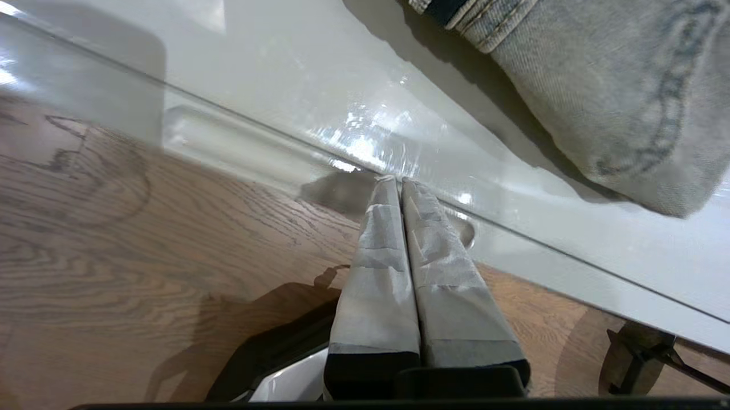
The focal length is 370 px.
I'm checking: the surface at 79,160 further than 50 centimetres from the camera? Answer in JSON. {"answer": true}
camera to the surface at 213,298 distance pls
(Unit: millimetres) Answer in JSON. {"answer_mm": 742}
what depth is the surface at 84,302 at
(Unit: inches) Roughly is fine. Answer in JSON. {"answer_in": 26}
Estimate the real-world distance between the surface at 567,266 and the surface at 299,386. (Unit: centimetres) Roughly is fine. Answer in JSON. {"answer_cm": 48}
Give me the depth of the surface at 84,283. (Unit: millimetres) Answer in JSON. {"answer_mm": 663}
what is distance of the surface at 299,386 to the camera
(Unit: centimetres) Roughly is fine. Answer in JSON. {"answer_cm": 55}
